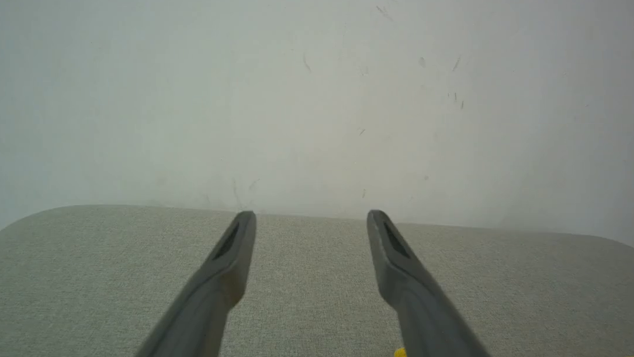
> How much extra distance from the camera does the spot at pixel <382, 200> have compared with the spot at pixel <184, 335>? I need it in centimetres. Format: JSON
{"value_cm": 55.7}
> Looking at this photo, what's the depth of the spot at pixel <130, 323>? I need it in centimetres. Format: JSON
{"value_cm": 24.7}
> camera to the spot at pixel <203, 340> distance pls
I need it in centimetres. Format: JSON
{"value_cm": 6.2}
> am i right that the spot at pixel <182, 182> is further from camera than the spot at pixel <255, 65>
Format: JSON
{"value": true}
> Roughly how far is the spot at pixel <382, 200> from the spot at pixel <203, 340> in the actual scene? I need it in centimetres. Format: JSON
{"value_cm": 57.9}
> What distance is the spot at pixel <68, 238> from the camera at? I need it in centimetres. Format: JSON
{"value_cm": 35.7}
